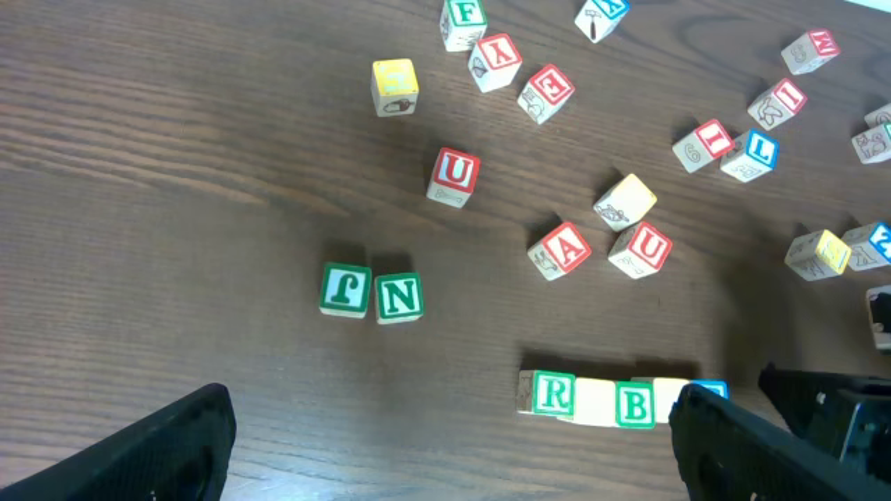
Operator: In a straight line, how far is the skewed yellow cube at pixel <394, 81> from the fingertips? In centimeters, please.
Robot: 29.5 cm
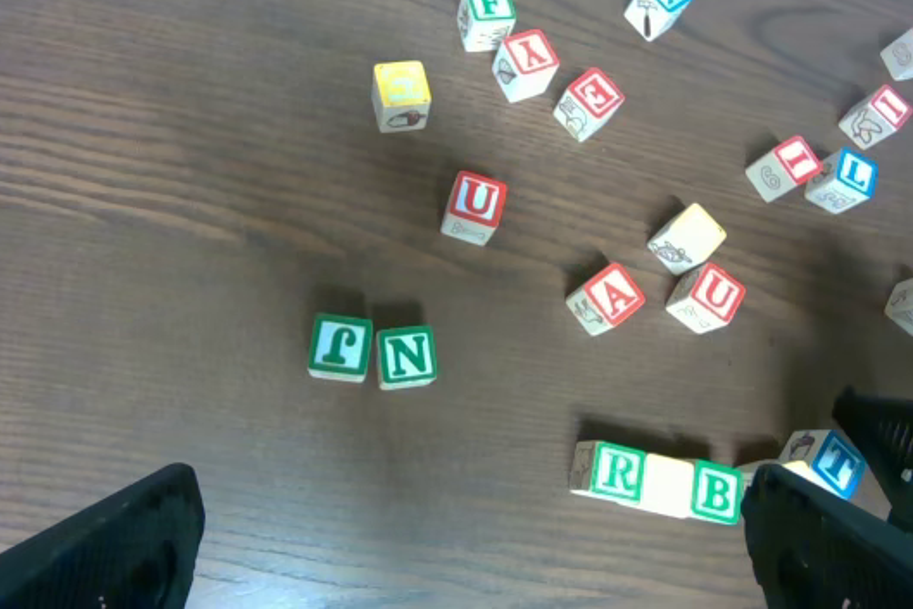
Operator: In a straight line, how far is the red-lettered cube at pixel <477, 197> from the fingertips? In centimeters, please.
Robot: 25.2 cm
